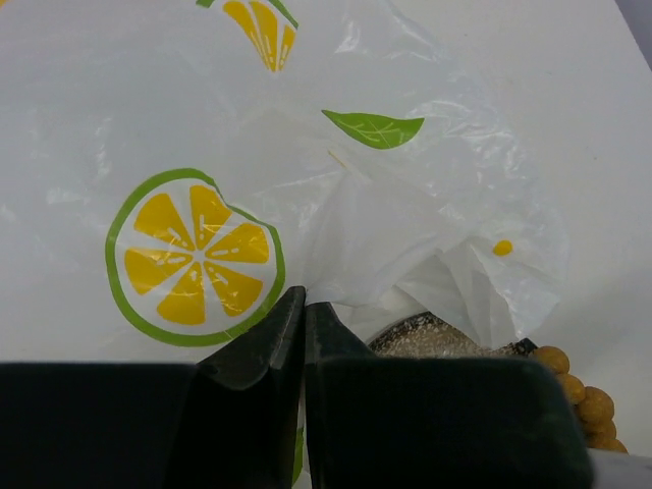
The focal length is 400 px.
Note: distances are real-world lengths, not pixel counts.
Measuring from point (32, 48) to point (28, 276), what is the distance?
0.193 meters

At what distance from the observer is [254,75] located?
0.360 meters

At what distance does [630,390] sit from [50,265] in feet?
1.911

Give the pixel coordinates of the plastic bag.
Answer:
[337, 184]

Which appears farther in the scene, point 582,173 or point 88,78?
point 582,173

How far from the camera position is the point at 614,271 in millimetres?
462

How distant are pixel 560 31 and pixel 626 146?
17.2 centimetres

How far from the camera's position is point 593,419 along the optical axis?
0.302 m

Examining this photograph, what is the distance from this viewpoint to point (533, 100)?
47.7 centimetres

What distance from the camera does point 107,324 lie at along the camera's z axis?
30.6 cm

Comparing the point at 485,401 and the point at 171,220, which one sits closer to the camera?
the point at 485,401

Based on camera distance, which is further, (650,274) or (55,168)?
(650,274)

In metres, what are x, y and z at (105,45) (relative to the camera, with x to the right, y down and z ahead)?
(-0.190, -0.180, 0.346)

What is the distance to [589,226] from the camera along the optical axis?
0.464 meters

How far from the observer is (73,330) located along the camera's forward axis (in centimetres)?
30.0

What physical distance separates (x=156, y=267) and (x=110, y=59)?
0.189m

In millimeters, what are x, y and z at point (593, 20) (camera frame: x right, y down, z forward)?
(369, -311, 534)

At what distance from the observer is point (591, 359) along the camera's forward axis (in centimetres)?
42.8
